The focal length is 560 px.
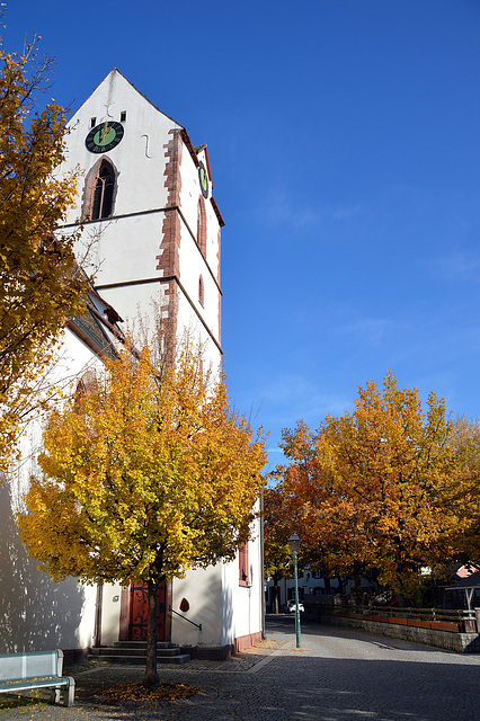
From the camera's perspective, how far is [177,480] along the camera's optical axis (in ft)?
30.8

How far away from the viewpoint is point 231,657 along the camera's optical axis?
1540 cm

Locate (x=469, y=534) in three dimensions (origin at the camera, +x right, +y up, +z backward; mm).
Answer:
(10480, -7957, -25766)

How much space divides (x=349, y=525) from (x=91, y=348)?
15.1m

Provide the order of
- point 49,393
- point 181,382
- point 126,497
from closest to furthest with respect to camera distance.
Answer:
point 49,393 → point 126,497 → point 181,382

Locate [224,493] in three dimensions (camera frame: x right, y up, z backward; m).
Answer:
(-0.27, -2.36, -9.97)

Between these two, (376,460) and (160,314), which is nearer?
(160,314)

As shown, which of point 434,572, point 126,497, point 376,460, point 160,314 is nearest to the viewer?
point 126,497

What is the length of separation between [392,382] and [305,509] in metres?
7.35

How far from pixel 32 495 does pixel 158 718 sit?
4.01 m

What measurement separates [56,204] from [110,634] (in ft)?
40.2

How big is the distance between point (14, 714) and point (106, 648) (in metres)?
6.81

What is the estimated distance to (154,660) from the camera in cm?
994

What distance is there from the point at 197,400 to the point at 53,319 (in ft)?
16.3

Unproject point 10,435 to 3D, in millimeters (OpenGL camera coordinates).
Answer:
(-2812, -919, -6914)

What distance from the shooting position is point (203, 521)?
1000cm

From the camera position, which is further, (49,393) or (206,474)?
(206,474)

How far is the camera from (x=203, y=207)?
27359 millimetres

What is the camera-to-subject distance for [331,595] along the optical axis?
3875cm

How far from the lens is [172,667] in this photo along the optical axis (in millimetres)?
13195

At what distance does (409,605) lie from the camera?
26.8 metres

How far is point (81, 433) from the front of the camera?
961 cm
